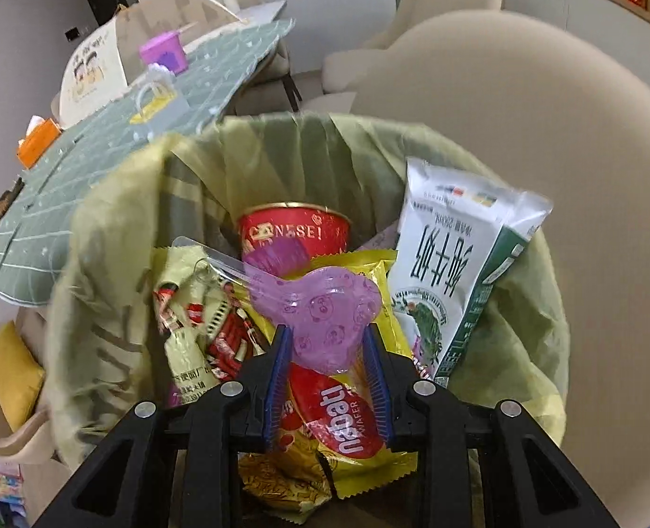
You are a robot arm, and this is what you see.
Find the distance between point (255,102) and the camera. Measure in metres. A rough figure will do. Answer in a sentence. From the viewpoint of this photo, point (255,102) is 1.47 metres away.
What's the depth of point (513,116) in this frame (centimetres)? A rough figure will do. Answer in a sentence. From the viewpoint of this photo, point (513,116) is 11 centimetres away.
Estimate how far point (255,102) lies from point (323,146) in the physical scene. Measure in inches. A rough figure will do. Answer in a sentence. In the real scene, point (323,146) and point (255,102) are separated by 64 inches, point to point.
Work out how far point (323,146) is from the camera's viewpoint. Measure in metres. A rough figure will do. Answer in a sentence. From the viewpoint of this photo, point (323,146) is 0.15 metres away.
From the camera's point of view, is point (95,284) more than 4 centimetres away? yep
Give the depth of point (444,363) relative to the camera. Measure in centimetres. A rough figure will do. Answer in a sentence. The distance between the lens and point (444,363) is 12 centimetres.
